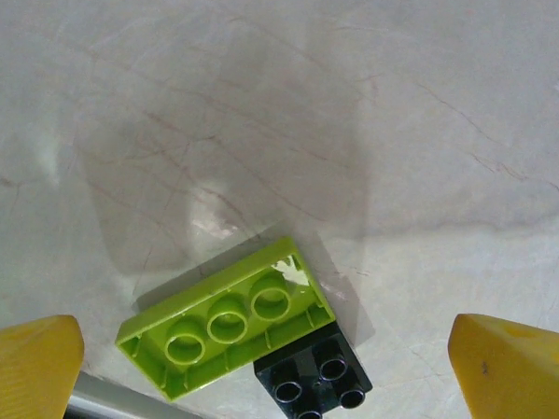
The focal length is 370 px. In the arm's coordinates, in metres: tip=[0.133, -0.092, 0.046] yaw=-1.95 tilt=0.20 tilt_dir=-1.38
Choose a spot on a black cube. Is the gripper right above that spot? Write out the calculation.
Black cube: pixel (314, 382)
Where the gripper would land: (251, 283)
Error right in the image ~ 0.019 m
Error up in the image ~ -0.037 m
Image right, in the arm's axes = (cos(yaw), sin(yaw)) = (cos(-1.95), sin(-1.95)) = (-0.370, -0.929)
Image up, in the arm's axes = (-sin(yaw), cos(yaw)) = (0.929, -0.370)
Move = error right * image right + error up * image up = 0.019 * (-0.370, -0.929) + (-0.037) * (0.929, -0.370) = (-0.041, -0.004) m
Goal = tip + move = (0.133, -0.092) + (-0.041, -0.004) = (0.092, -0.096) m
Length of the move = sqrt((-0.041)**2 + (-0.004)**2) = 0.041 m
Lined up (within 0.02 m)? 0.041 >= 0.02, so no
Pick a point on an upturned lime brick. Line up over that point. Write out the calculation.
Upturned lime brick: pixel (225, 326)
Where the gripper would land: (251, 283)
Error right in the image ~ -0.009 m
Error up in the image ~ -0.018 m
Image right, in the arm's axes = (cos(yaw), sin(yaw)) = (cos(-1.95), sin(-1.95)) = (-0.370, -0.929)
Image up, in the arm's axes = (-sin(yaw), cos(yaw)) = (0.929, -0.370)
Move = error right * image right + error up * image up = -0.009 * (-0.370, -0.929) + (-0.018) * (0.929, -0.370) = (-0.013, 0.015) m
Goal = tip + move = (0.133, -0.092) + (-0.013, 0.015) = (0.120, -0.077) m
Length of the move = sqrt((-0.013)**2 + 0.015**2) = 0.01985 m
Lined up already (within 0.02 m)? 0.01985 < 0.02, so yes
